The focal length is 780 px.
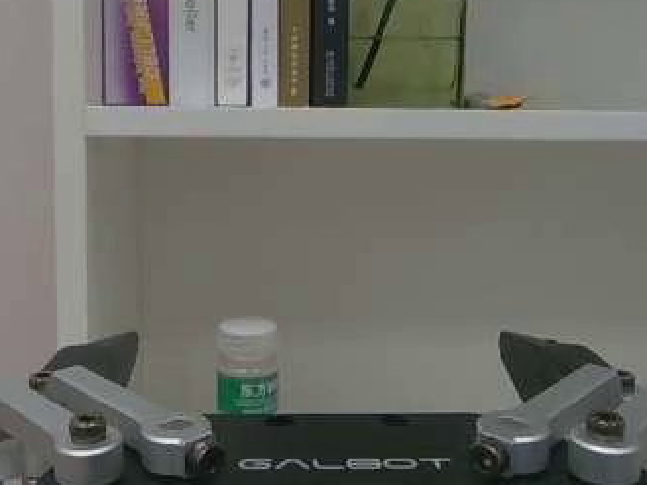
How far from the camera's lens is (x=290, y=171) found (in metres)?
0.697

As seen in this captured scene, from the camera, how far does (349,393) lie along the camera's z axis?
73.8cm

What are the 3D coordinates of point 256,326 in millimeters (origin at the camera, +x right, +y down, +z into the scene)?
(-44, 54, 508)

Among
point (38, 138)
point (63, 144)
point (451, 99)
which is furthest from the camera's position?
point (38, 138)

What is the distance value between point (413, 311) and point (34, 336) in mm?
349

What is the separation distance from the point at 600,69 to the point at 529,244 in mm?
173

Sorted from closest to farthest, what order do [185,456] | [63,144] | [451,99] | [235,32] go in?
[185,456], [63,144], [235,32], [451,99]

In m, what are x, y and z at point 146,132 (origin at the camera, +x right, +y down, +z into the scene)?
(-0.104, -0.065, 0.446)

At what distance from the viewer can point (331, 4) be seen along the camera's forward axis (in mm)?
493

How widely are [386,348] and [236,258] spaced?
16.3 centimetres

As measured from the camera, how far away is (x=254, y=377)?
0.503 meters

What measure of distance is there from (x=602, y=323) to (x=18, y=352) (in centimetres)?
54.4

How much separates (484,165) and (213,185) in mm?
248

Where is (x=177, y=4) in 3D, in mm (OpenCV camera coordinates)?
(-95, -155, 488)

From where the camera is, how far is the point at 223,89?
0.496 metres

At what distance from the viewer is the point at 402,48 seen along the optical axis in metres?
0.568

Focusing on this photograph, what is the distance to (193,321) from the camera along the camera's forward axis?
0.710 meters

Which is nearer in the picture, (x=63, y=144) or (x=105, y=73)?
(x=63, y=144)

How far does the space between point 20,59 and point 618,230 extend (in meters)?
0.569

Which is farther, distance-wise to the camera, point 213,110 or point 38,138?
point 38,138

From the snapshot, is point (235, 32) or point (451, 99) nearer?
point (235, 32)

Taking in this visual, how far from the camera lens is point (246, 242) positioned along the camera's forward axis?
0.704 meters

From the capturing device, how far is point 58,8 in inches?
16.71
